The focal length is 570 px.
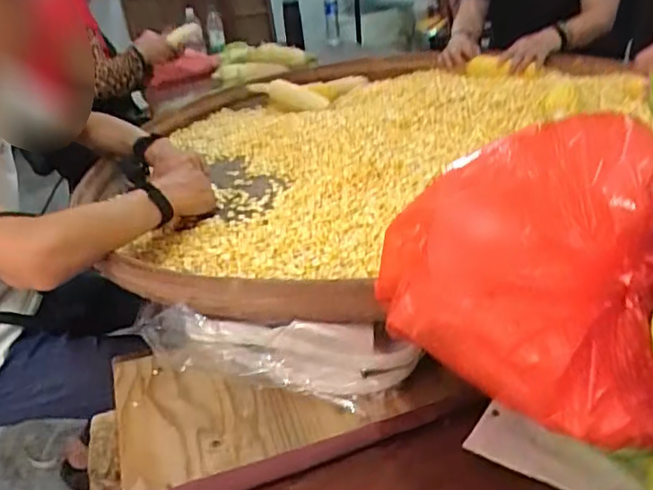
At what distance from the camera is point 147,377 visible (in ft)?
2.123

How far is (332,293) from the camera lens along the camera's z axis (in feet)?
1.830

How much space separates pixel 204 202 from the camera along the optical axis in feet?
3.210

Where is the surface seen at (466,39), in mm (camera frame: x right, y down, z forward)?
(380, -557, 1578)

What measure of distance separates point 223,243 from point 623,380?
58.8 cm

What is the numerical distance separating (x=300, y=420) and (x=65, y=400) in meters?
0.535

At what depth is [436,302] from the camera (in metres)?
0.455

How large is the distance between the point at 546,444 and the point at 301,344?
24.4 centimetres

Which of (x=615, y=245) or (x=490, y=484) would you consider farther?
(x=490, y=484)

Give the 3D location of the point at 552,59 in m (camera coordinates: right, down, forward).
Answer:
(0.565, -0.464, 1.467)

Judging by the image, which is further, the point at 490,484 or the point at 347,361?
the point at 347,361

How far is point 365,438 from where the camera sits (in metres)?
0.537

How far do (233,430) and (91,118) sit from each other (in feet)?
3.447

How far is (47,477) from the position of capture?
1432mm

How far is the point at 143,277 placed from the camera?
26.67 inches

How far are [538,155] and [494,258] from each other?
0.109 meters

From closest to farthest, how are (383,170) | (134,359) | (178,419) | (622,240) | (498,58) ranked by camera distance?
1. (622,240)
2. (178,419)
3. (134,359)
4. (383,170)
5. (498,58)

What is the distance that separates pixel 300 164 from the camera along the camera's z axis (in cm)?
115.4

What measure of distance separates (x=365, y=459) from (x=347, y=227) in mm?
374

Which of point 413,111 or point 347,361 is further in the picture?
point 413,111

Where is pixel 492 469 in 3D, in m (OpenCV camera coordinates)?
(0.142, 0.192, 0.498)

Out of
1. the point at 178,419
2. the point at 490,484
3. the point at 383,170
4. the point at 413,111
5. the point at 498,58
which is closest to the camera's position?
the point at 490,484

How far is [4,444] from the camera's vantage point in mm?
1588
